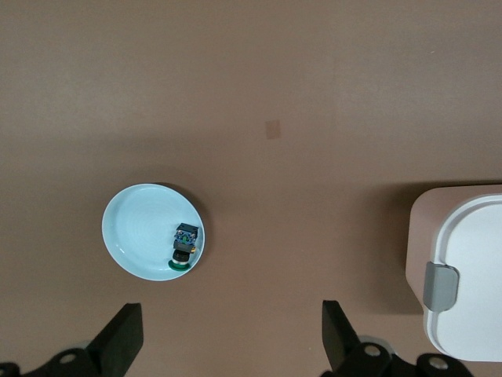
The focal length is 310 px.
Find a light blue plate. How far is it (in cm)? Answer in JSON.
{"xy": [142, 217], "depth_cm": 54.7}
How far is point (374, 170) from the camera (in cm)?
50.0
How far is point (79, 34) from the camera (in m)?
0.479
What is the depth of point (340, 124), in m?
0.486
